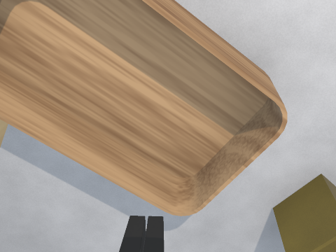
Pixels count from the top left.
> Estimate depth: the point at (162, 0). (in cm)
~16.1 cm.
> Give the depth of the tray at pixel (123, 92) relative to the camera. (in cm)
~20.7 cm.
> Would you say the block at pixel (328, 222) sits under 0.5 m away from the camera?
Yes.
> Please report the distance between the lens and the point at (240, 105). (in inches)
~8.1 in.
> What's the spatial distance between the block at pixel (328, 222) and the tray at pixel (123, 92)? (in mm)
~150 mm.
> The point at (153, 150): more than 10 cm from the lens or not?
Yes.
